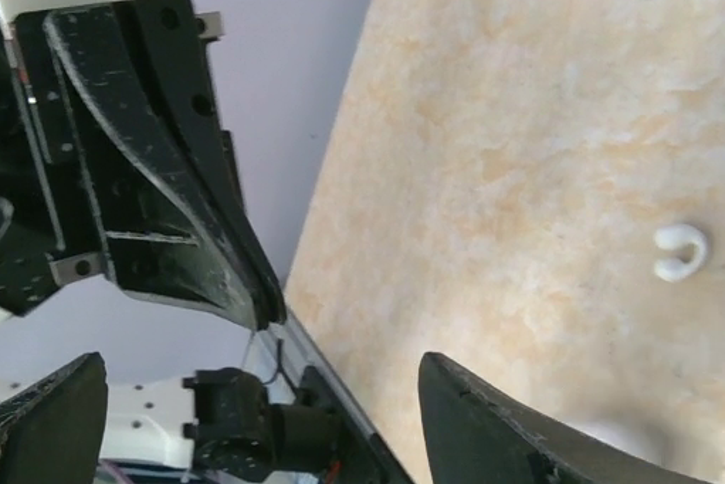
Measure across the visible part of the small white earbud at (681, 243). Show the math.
Physical span: about 2.7 cm
Edge pixels: (681, 223), (681, 278)
Apparent span = 278 - 223 = 55 px
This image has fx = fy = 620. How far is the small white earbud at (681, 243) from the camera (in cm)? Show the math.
Distance = focal length * physical span / apparent span = 620 * 2.7 / 55 = 30.4 cm
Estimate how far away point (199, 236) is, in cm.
19.1
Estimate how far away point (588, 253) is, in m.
0.354
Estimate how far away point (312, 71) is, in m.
0.773
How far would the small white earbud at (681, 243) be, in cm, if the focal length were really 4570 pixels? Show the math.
Distance = focal length * physical span / apparent span = 4570 * 2.7 / 55 = 224.3 cm
